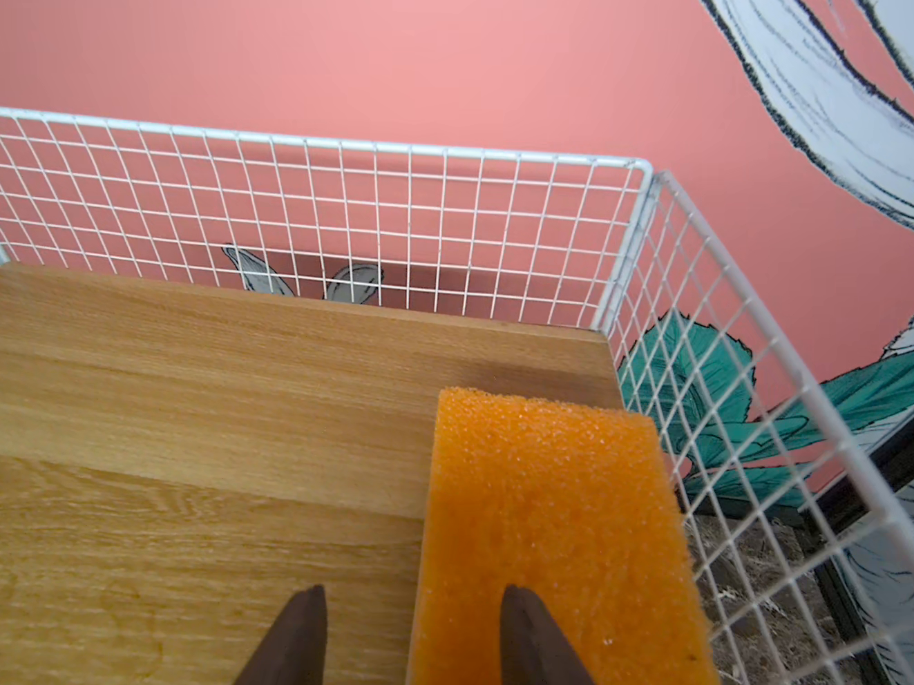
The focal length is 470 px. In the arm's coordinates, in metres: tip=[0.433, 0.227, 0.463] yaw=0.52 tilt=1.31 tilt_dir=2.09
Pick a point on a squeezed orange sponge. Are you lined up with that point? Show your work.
Squeezed orange sponge: pixel (555, 516)
Going straight down, the gripper lands at: (403, 639)
Gap right in the image ≈ 0.040 m
Gap up in the image ≈ 0.027 m
Image right, in the arm's axes = (cos(yaw), sin(yaw)) = (cos(0.52), sin(0.52)) = (0.868, 0.497)
Image up, in the arm's axes = (-sin(yaw), cos(yaw)) = (-0.497, 0.868)
Move = gap right · image right + gap up · image up = 0.040 · (0.868, 0.497) + 0.027 · (-0.497, 0.868) = (0.021, 0.043) m
Goal = tip + move = (0.433, 0.227) + (0.021, 0.043) = (0.454, 0.270) m
Length of the move = √(0.021² + 0.043²) = 0.048 m
Lined up (within 0.02 m)? 0.048 ≥ 0.02, so no
